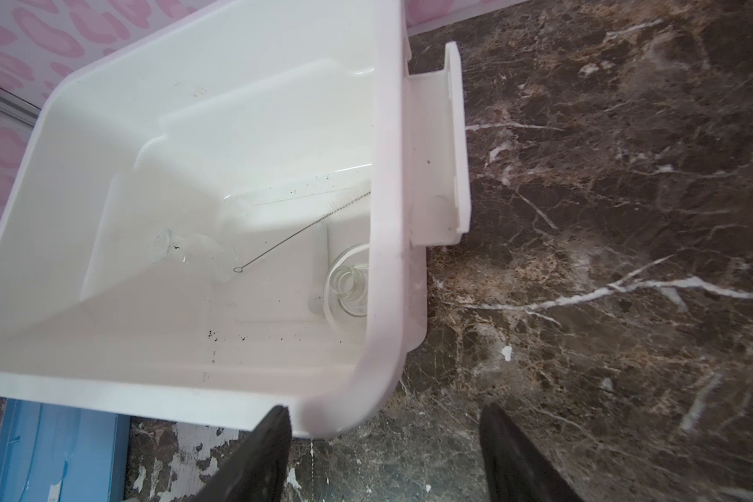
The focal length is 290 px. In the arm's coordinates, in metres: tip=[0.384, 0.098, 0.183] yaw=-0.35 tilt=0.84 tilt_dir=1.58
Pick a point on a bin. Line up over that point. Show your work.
Bin: pixel (387, 172)
Spot straight below the gripper: (380, 421)
Gap right in the picture ≈ 0.004 m
Gap up in the picture ≈ 0.083 m
Picture right, in the arm's axes = (cos(yaw), sin(yaw)) = (cos(-0.35), sin(-0.35)) = (0.939, -0.343)
Picture up, in the arm's axes = (-sin(yaw), cos(yaw)) = (0.343, 0.939)
Move = gap right × picture right + gap up × picture up = 0.004 × (0.939, -0.343) + 0.083 × (0.343, 0.939) = (0.032, 0.077) m
Target = tip + move = (0.384, 0.098) + (0.032, 0.077) = (0.416, 0.175) m
Length of the move = √(0.032² + 0.077²) = 0.083 m
Lined up before moving (within 0.02 m)? 0.083 ≥ 0.02, so no
